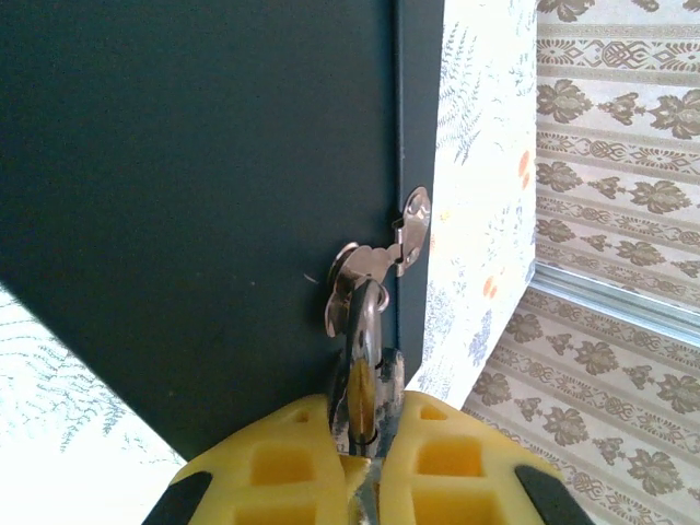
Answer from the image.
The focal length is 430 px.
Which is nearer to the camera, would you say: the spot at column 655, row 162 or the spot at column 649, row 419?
the spot at column 655, row 162
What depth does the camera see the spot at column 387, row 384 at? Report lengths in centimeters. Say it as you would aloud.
nine centimetres
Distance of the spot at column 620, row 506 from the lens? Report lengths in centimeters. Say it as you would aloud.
sixty-five centimetres
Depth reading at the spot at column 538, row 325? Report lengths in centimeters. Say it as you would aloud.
eighty-five centimetres
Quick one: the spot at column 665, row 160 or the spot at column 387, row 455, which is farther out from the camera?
the spot at column 665, row 160
